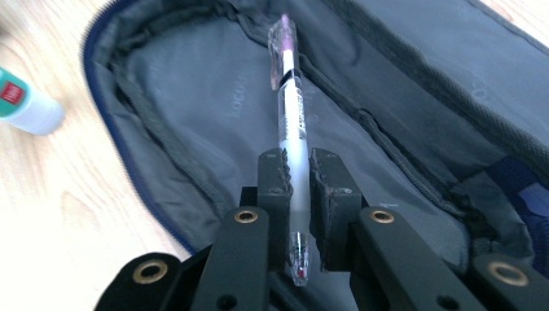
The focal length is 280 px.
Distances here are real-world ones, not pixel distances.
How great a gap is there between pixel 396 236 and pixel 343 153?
85 mm

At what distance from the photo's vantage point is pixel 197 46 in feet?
0.568

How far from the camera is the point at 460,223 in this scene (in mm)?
130

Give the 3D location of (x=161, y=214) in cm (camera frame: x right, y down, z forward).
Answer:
(-5.0, 2.6, 12.4)

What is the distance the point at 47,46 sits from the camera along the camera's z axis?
0.664 ft

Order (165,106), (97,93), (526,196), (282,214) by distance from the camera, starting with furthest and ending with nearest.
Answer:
(165,106) → (97,93) → (526,196) → (282,214)

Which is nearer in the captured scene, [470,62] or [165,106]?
[470,62]

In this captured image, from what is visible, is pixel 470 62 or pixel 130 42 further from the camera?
pixel 130 42

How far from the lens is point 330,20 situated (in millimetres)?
142

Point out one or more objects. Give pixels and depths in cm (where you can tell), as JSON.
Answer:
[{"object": "open grey pencil case", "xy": [194, 110], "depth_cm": 15.8}, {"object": "clear pen", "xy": [290, 122]}]

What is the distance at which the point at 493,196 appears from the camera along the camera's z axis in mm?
111

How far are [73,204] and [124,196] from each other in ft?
0.102

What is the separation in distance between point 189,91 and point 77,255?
10.8cm

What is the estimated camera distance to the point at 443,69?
4.31 inches

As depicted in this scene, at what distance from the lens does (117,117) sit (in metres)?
0.136

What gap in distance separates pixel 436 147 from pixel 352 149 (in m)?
0.038

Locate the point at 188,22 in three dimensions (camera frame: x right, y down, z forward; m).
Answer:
(-0.054, -0.085, 0.177)

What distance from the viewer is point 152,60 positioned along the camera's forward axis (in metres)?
0.167
